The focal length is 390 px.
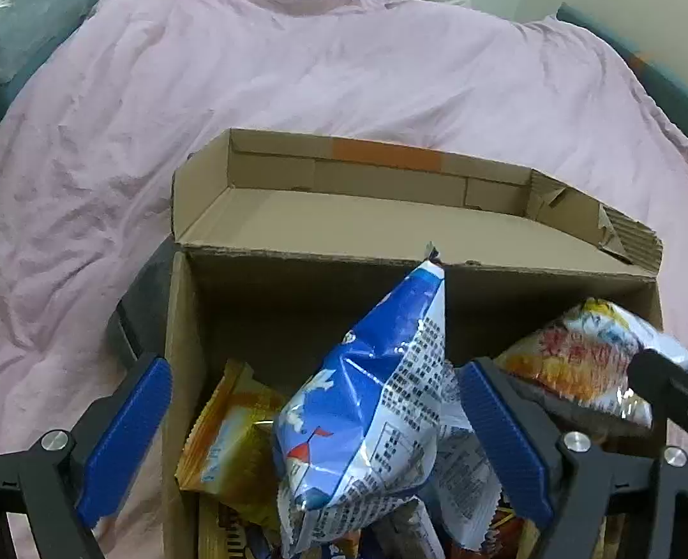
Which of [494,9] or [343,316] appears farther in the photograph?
[494,9]

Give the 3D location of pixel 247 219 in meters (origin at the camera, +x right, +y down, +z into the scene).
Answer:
(-0.050, -0.031, 0.197)

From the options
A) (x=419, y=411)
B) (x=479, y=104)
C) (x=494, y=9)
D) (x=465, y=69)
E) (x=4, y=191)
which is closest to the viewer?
(x=419, y=411)

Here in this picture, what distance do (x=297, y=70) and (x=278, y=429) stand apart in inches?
23.28

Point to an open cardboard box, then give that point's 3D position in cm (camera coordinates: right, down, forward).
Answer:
[184, 327], at (-6.5, 2.0, 15.1)

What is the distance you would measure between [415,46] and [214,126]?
1.638ft

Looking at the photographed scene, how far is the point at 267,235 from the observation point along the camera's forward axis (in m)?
0.171

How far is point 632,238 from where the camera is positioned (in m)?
0.227

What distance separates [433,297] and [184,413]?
109 millimetres

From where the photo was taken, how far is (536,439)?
0.248 ft

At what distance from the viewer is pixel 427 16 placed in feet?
2.416

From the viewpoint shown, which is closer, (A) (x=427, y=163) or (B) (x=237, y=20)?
(A) (x=427, y=163)

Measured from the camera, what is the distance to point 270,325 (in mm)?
242

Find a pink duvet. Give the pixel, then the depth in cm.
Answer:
(247, 66), 51.3 cm

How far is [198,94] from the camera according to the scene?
42.1 cm

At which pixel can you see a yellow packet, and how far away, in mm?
(229,443), 145 mm

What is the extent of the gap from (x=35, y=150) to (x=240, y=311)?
0.244 m

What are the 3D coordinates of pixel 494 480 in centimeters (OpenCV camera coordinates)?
(8.6, 11.3, 18.9)

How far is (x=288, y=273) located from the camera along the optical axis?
168 mm

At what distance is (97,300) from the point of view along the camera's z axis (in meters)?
0.268
